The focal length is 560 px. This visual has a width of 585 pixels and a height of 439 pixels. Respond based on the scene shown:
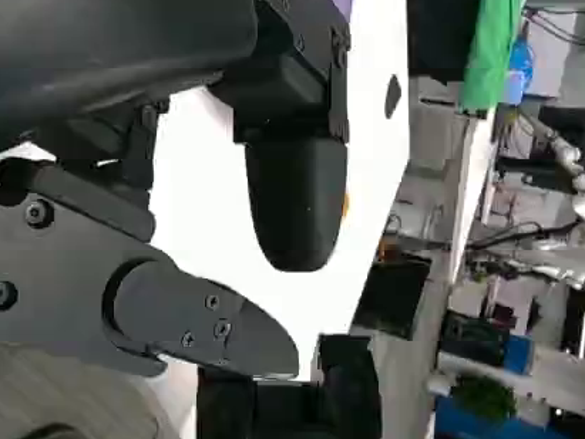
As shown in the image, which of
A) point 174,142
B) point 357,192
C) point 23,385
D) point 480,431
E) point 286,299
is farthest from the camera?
point 480,431

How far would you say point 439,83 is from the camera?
104.0 centimetres

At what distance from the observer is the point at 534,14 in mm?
1500

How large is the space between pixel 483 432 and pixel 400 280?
2762mm

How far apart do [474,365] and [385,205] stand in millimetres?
4257

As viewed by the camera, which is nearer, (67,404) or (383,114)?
(383,114)

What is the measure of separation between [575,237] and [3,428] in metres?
2.026

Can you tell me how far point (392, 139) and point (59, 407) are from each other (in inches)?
38.12

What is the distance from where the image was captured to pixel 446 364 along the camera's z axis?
477.9 cm

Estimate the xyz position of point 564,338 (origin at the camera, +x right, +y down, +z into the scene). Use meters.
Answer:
(2.157, 0.953, 4.556)

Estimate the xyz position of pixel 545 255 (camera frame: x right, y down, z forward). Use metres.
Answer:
(1.019, 0.143, 2.305)

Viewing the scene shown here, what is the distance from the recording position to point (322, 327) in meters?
0.634

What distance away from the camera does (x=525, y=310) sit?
15.415ft

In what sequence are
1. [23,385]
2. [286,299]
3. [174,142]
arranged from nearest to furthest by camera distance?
1. [174,142]
2. [286,299]
3. [23,385]

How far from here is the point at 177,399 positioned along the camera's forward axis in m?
0.350

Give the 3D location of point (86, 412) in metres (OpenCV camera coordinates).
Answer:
(-0.494, 0.466, 1.327)

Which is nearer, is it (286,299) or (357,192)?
(286,299)

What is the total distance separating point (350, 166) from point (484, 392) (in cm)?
448.7

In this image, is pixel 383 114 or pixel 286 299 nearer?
pixel 286 299

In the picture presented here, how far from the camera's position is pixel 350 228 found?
0.663 meters

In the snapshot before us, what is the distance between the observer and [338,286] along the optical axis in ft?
2.162

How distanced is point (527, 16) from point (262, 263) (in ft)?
4.525

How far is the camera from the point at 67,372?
123.9 cm
